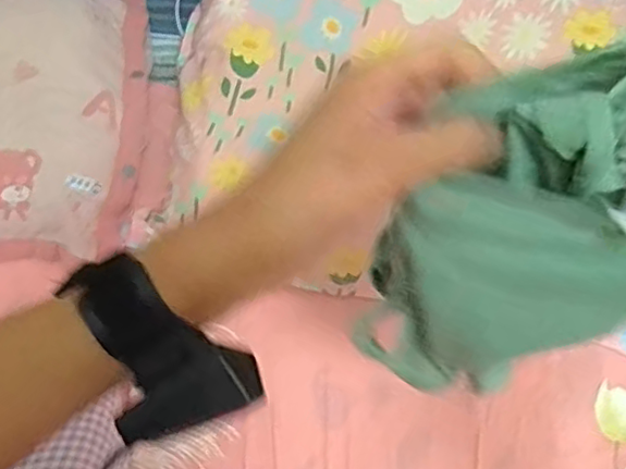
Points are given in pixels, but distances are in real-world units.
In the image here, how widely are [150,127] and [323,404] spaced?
369 millimetres

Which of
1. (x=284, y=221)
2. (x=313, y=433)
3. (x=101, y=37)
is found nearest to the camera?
(x=284, y=221)

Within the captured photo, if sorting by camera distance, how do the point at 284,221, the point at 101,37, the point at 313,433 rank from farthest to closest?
the point at 101,37 → the point at 313,433 → the point at 284,221

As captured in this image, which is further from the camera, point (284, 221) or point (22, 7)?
point (22, 7)

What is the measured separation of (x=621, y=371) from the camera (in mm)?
758

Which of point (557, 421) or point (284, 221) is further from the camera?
point (557, 421)

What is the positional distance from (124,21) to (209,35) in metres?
0.109

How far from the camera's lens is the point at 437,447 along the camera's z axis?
0.683 m

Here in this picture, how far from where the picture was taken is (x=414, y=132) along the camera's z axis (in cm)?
28.9

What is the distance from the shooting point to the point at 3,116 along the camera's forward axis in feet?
2.184

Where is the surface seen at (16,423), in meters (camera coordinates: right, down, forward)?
(-0.140, 0.089, 0.280)

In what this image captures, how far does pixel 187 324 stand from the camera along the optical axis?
283 millimetres

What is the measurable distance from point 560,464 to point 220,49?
1.820ft

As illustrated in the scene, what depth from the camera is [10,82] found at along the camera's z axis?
67.3 centimetres

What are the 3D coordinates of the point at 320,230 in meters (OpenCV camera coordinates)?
(0.001, 0.000, 0.282)

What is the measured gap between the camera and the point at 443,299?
0.353 meters

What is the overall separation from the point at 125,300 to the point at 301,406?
42.1 cm

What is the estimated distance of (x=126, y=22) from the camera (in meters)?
0.778

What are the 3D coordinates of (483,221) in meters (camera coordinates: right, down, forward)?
(0.070, -0.003, 0.314)

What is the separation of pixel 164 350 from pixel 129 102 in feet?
1.697

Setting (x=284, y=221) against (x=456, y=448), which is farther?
(x=456, y=448)

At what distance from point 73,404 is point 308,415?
399 millimetres

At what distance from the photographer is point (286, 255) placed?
283mm
